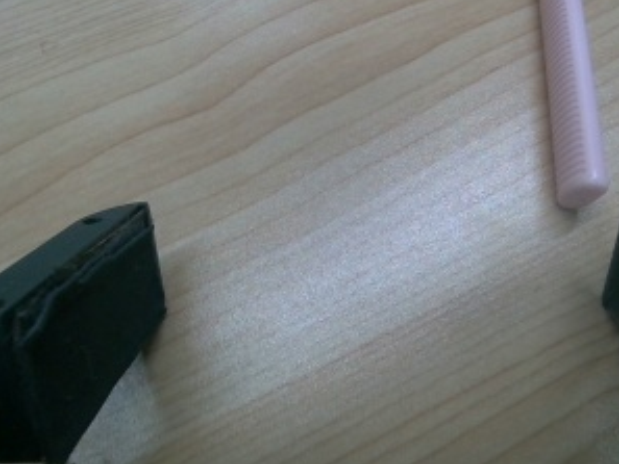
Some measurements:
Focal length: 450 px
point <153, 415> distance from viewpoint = 9.2 cm
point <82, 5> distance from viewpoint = 13.5 cm
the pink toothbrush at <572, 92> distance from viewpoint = 10.1 cm
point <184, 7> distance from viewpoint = 13.3 cm
